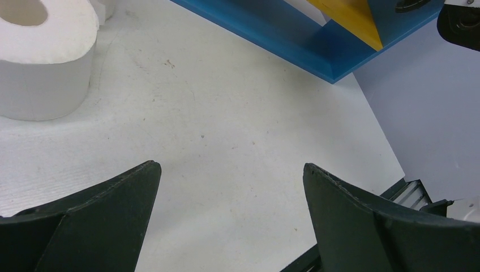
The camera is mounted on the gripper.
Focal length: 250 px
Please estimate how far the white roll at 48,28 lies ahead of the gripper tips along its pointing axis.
About 11.8 centimetres.
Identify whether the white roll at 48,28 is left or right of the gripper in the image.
Left.
